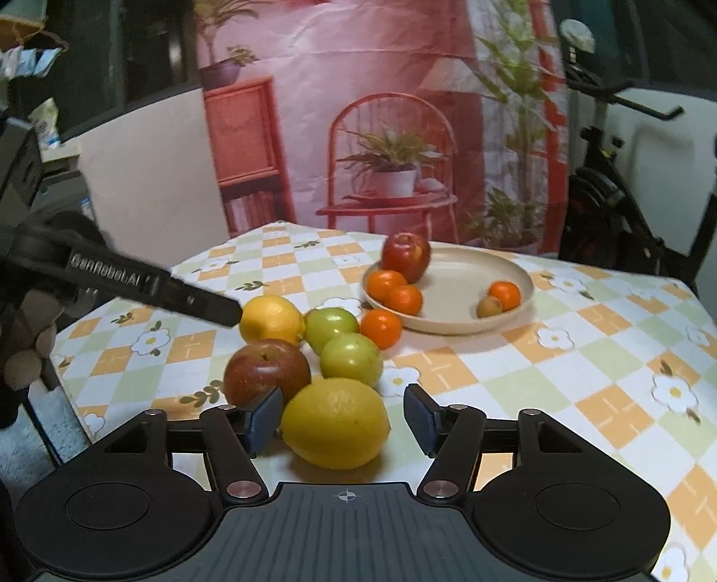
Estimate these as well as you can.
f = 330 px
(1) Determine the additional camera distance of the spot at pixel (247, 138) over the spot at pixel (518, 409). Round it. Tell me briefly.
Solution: Estimated 63 cm.
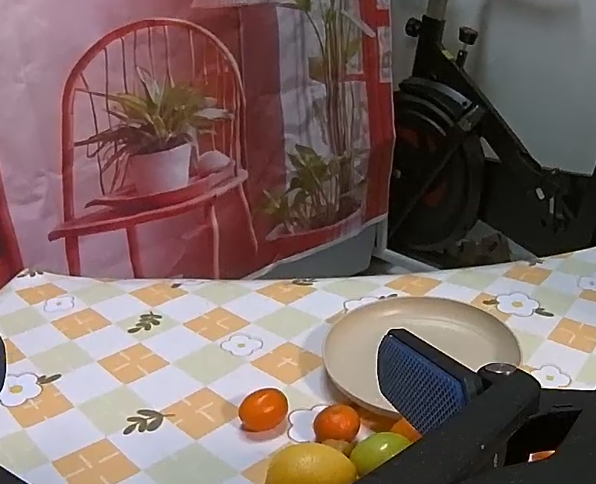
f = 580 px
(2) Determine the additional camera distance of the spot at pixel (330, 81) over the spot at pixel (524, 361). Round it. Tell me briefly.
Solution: Estimated 81 cm.
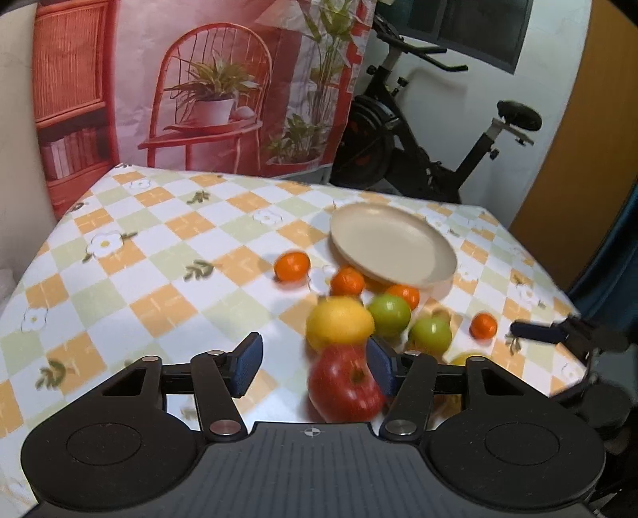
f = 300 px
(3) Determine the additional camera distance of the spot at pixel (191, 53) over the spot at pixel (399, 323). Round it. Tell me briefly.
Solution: Estimated 32 cm.
